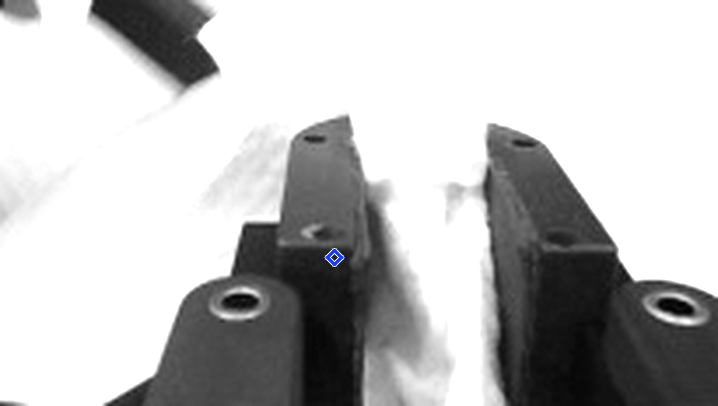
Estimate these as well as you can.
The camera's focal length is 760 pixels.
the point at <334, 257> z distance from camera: 0.072 m.
